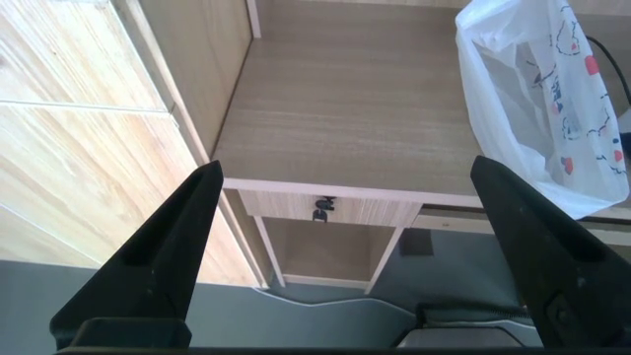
| viewer distance to the spot at column 252, row 265 (cm) | 85.4 |
| straight-line distance the spot at column 577, row 178 to the spot at column 306, row 333 (cm) | 83.2 |
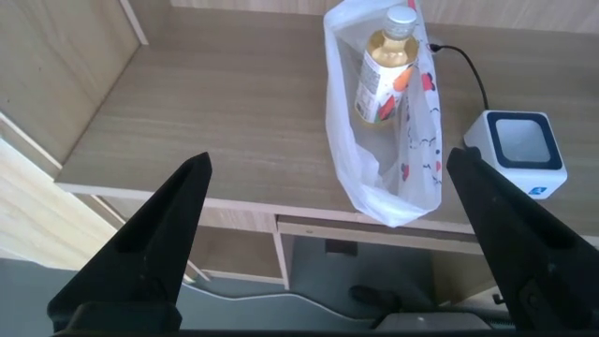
| viewer distance to the spot at column 363, row 87 (cm) | 45.7 |
| straight-line distance the spot at column 21, row 204 to the spot at column 501, row 314 (cm) | 126.4 |
